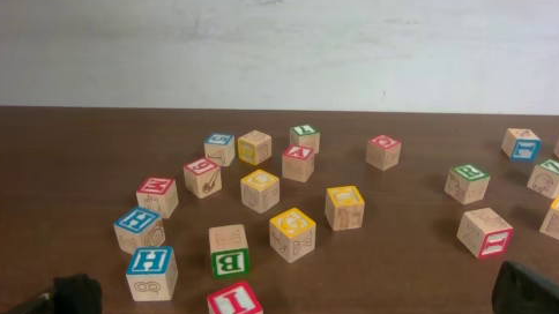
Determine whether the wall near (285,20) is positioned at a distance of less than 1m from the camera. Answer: yes
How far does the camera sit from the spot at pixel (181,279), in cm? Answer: around 31.4cm
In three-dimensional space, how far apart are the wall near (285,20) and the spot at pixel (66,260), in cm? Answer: around 42.4cm
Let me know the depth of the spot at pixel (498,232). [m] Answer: around 0.322m
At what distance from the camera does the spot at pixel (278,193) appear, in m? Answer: around 0.398m
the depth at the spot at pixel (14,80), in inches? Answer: around 25.1in
